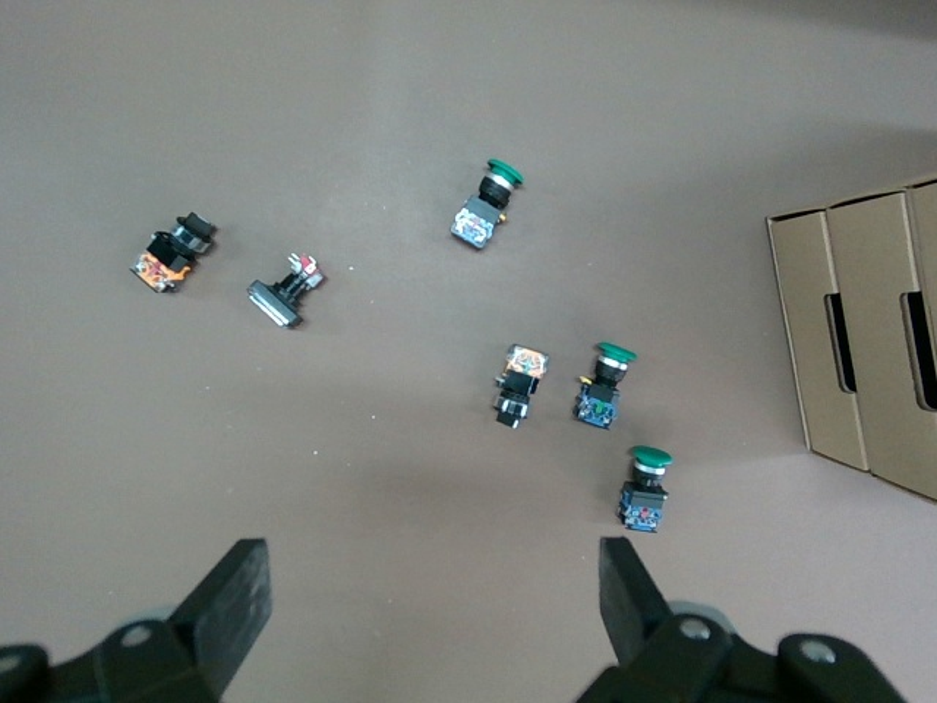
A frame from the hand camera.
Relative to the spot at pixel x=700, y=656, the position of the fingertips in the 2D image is higher.
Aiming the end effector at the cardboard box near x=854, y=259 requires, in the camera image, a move up.
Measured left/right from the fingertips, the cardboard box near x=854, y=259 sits 32 centimetres to the right.
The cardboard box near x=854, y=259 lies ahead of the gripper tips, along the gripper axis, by 29 centimetres.
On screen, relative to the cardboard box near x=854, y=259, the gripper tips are lower.
